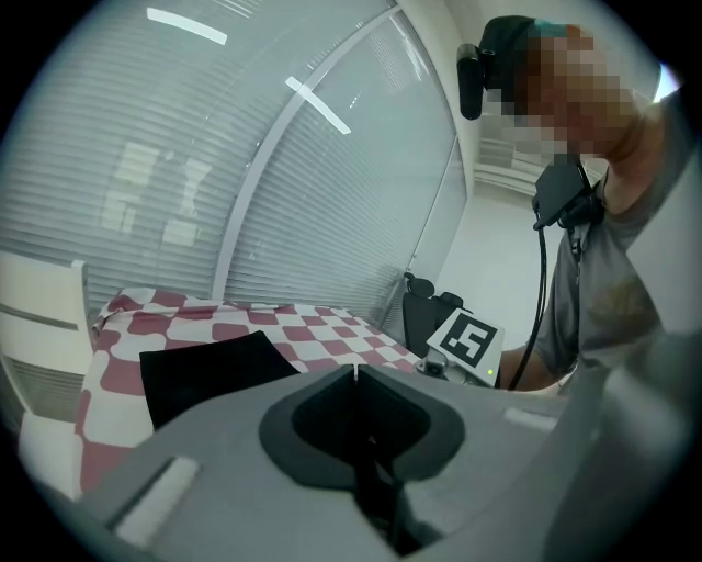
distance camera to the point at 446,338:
0.178 m.
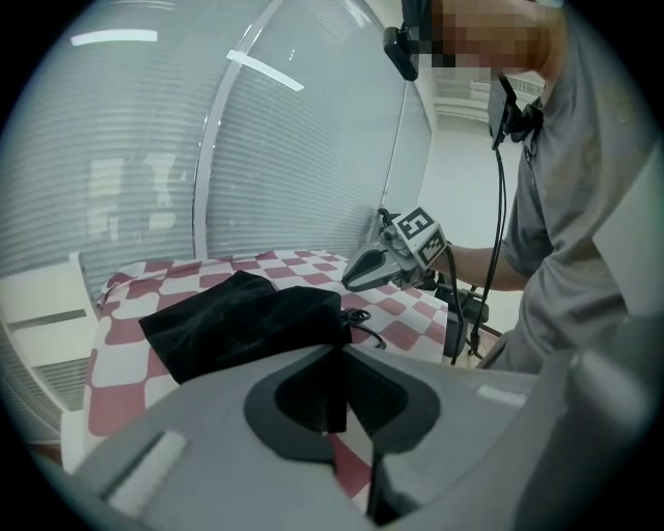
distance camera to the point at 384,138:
0.840 m.
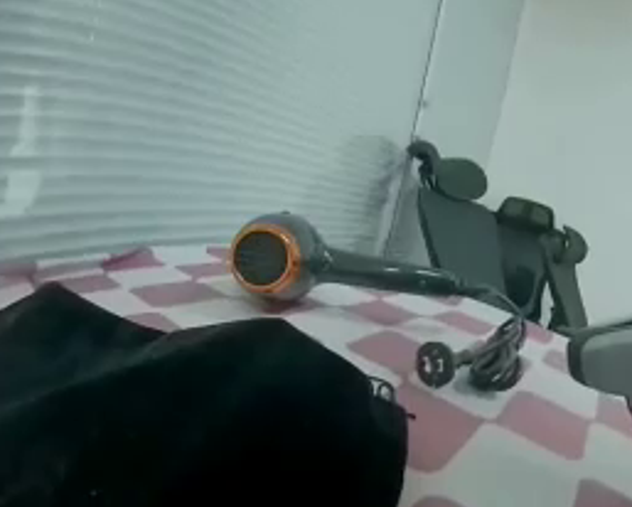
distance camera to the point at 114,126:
0.463 m.
